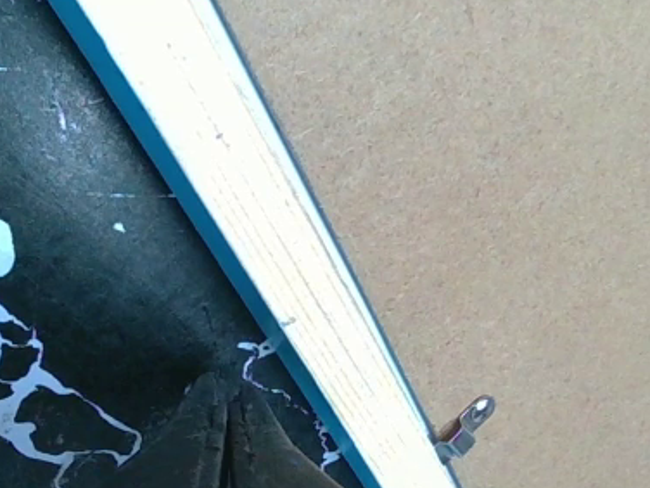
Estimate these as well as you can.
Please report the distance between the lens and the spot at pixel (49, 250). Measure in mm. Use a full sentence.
The distance from the camera to the spot at pixel (49, 250) is 124 millimeters.

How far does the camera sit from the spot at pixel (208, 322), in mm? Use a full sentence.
Measured from the camera, the spot at pixel (208, 322) is 146 millimeters away.

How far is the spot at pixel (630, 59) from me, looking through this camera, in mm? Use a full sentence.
The photo places the spot at pixel (630, 59) at a depth of 164 millimeters.

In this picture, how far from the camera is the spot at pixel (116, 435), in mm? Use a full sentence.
The camera depth at the spot at pixel (116, 435) is 143 millimeters.

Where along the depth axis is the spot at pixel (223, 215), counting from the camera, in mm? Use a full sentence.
The z-distance from the camera to the spot at pixel (223, 215) is 129 millimeters.

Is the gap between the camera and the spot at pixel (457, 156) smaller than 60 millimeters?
No

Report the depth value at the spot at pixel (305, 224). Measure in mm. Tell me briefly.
The spot at pixel (305, 224) sits 138 millimeters from the camera.

